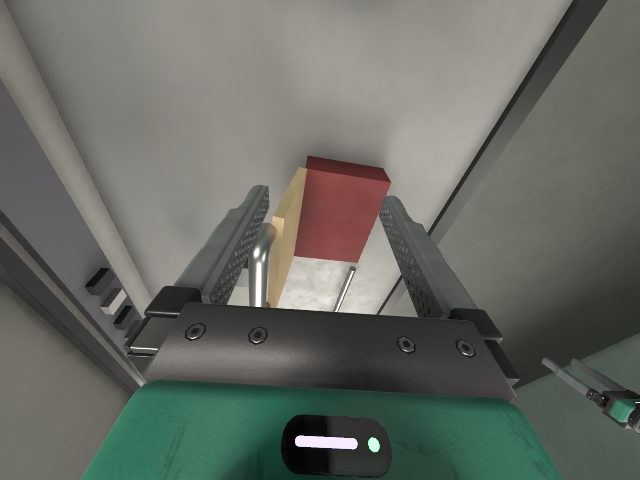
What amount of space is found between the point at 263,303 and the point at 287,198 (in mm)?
126

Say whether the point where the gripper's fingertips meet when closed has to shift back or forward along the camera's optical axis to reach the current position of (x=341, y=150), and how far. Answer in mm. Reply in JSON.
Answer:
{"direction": "forward", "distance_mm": 202}

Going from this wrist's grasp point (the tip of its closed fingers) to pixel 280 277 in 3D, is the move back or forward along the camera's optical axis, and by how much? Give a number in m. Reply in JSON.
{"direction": "forward", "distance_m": 0.148}

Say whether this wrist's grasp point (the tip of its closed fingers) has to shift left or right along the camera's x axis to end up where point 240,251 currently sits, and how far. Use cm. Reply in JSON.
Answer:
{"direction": "left", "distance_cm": 4.1}

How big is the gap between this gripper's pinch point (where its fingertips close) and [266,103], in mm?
239

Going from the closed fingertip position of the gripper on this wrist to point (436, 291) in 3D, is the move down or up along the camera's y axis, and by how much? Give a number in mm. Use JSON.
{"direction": "down", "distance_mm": 48}

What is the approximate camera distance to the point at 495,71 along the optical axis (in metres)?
0.306

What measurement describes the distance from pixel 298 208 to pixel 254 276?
13.8 centimetres

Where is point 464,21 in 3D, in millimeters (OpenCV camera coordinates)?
(172, -260, 273)

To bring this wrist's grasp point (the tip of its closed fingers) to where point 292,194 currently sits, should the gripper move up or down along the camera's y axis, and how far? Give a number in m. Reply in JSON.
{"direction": "up", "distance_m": 0.026}

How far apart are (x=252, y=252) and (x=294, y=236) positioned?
159mm

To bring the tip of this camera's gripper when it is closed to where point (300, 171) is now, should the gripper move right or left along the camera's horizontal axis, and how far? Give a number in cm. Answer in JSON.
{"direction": "left", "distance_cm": 3.1}

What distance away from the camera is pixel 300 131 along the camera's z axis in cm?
34.7

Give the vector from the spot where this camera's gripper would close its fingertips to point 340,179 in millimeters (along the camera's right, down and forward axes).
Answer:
(27, -63, 179)

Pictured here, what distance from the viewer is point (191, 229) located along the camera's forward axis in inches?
18.12

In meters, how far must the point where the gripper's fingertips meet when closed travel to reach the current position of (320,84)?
0.231

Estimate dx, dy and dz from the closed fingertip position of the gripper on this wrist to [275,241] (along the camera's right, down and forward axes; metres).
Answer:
(-0.053, 0.030, 0.087)

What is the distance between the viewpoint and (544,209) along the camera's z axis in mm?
1400

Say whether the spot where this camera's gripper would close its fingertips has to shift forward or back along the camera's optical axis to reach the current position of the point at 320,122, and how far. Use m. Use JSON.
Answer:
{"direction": "forward", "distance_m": 0.174}

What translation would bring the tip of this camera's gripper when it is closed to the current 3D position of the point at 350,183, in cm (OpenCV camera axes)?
(4.2, -5.8, 18.3)
